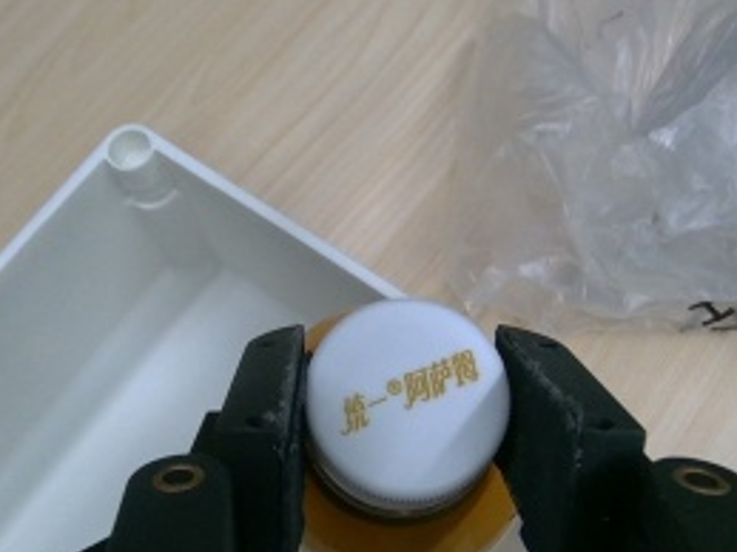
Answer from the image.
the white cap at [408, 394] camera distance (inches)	4
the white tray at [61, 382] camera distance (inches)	11
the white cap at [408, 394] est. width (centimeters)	3
